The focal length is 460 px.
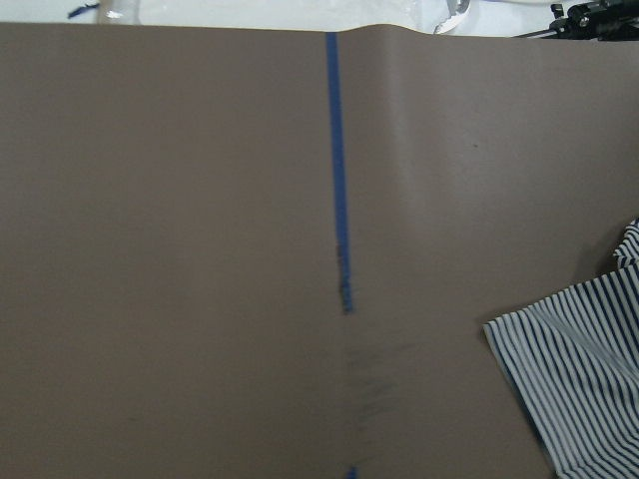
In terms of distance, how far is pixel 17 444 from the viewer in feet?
0.882

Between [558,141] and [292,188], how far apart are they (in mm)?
222

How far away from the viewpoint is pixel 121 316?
0.298 metres

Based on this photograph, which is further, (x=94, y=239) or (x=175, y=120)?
(x=175, y=120)

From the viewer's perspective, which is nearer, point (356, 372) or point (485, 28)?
point (356, 372)

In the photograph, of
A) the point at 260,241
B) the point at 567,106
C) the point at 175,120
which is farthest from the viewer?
the point at 567,106

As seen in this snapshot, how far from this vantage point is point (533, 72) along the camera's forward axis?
397 millimetres

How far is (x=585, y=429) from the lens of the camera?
0.999 ft

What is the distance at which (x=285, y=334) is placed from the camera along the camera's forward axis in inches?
11.98

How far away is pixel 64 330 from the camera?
0.959 feet

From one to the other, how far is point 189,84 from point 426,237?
216mm

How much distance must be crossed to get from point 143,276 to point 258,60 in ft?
0.633

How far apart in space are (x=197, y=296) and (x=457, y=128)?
0.783 feet

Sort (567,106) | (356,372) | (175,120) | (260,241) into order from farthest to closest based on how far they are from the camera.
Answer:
(567,106) > (175,120) > (260,241) > (356,372)

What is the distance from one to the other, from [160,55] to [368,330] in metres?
0.266

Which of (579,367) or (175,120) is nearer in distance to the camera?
(579,367)

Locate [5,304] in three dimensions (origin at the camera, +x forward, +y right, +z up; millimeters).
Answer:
(294, -200, -40)

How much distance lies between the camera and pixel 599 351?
12.73 inches

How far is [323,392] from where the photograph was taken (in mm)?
295

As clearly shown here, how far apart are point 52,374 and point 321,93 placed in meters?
0.273

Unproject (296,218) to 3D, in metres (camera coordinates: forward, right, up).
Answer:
(0.332, -0.017, 0.017)

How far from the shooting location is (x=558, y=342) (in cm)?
32.1

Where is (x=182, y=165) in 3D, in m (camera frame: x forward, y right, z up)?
(0.336, -0.100, 0.055)
